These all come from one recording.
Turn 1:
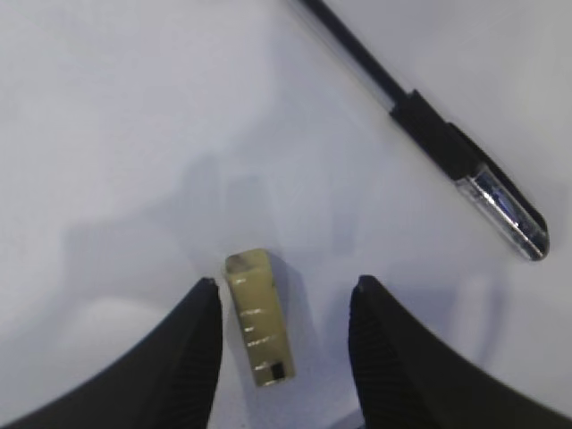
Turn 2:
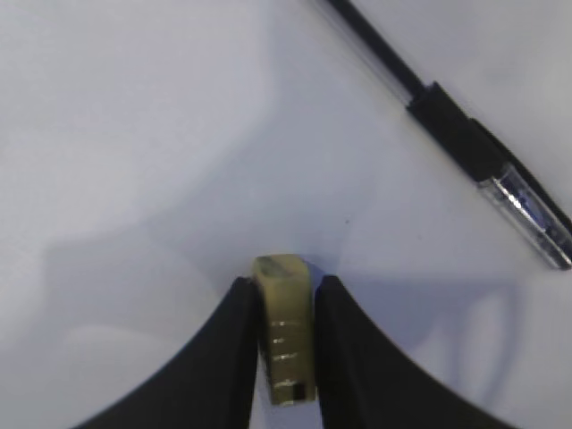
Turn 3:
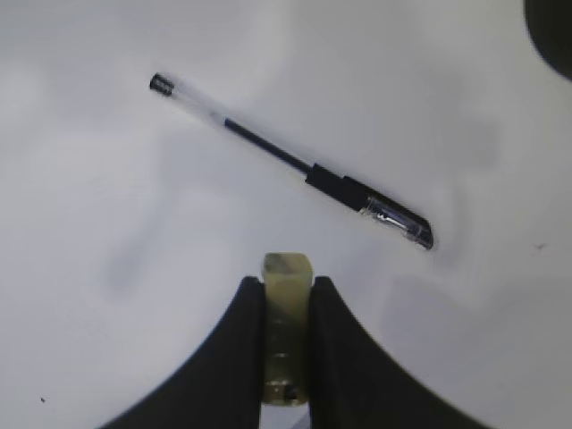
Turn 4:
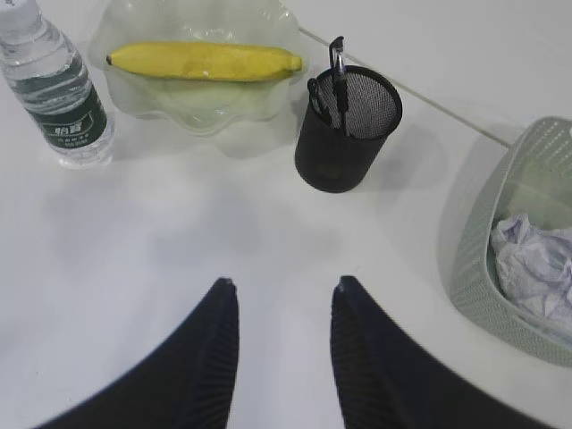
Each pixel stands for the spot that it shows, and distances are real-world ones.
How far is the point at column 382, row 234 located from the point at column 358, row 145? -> About 4.5 inches apart.
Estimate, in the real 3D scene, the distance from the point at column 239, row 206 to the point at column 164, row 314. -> Approximately 4.8 inches.
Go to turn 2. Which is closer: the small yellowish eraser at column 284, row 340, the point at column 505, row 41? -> The small yellowish eraser at column 284, row 340 is closer to the camera.
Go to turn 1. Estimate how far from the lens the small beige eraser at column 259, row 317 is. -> 4.5 inches from the camera.
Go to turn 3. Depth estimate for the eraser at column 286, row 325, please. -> It's about 4.0 inches away.
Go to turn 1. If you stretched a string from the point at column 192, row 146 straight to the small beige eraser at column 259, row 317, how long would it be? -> The distance is about 2.1 inches.
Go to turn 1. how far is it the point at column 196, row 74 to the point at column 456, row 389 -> I'd say 4.0 inches.
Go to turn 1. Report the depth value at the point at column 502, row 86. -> The camera is 5.5 inches from the point at column 502, row 86.
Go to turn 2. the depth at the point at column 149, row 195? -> Maybe 4.6 inches.
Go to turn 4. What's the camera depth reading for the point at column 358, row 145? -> About 14.5 inches.
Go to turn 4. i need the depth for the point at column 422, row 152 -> Roughly 19.3 inches.
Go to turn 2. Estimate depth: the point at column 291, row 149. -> 4.8 inches, roughly.
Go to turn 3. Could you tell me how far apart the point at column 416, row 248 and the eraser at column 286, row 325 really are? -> Best guess: 5.1 inches.
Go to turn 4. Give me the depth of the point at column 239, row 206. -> That's 17.1 inches.
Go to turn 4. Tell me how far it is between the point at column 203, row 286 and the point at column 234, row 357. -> I get 11.7 inches.
